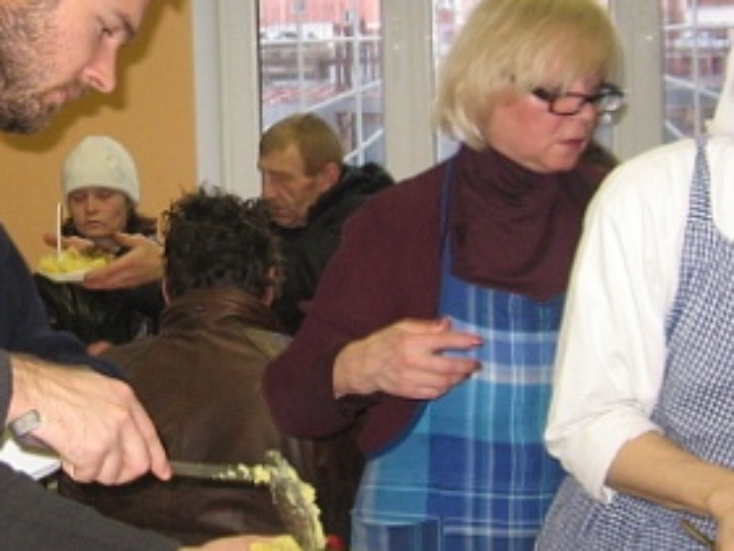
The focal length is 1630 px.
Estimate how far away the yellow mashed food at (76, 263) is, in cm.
474.4
